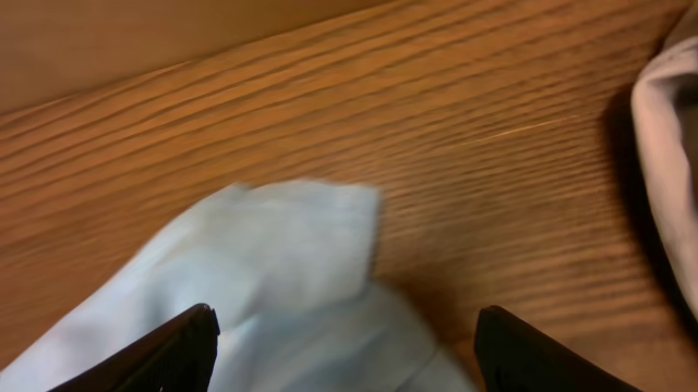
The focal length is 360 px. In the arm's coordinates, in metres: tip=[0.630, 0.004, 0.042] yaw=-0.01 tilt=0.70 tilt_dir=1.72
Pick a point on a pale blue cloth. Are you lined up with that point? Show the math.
Pale blue cloth: at (263, 254)
Where the gripper would land, going straight down: (361, 312)
Offset right in the picture ~ -0.042 m
Offset up in the picture ~ 0.024 m
Picture right, in the arm's axes = (cos(yaw), sin(yaw)) = (cos(-0.01), sin(-0.01)) = (1.000, -0.010)
Picture up, in the arm's axes = (-sin(yaw), cos(yaw)) = (0.010, 1.000)
Move = offset right * picture right + offset up * picture up = -0.042 * (1.000, -0.010) + 0.024 * (0.010, 1.000) = (-0.042, 0.024) m
Target = tip + move = (0.630, 0.004) + (-0.042, 0.024) = (0.588, 0.028) m
Length of the move = sqrt((-0.042)**2 + 0.024**2) = 0.048 m
Lined up (within 0.02 m)? 0.048 >= 0.02, so no
